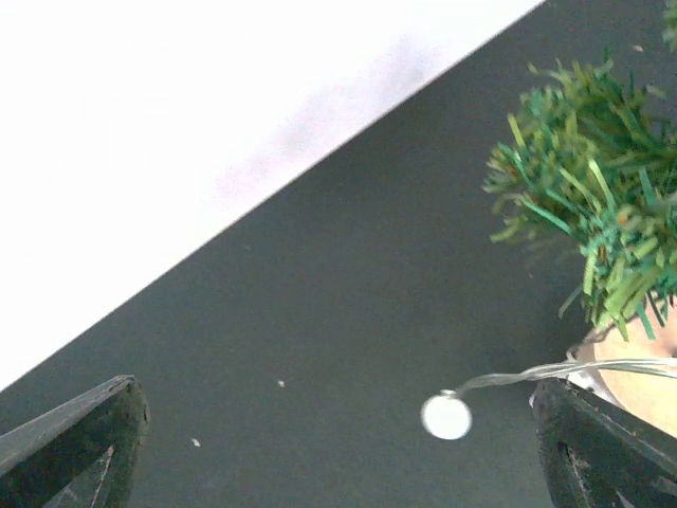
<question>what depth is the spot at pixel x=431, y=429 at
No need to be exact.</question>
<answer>310 mm</answer>
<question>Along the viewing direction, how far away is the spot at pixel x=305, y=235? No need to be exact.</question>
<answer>426 mm</answer>
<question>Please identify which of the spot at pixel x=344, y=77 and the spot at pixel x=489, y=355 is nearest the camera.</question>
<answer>the spot at pixel x=489, y=355</answer>
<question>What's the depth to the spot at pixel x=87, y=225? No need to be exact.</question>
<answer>364 mm</answer>
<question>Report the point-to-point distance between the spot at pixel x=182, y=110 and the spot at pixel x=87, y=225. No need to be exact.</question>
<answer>133 mm</answer>
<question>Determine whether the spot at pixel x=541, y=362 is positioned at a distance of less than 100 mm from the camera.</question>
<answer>no</answer>
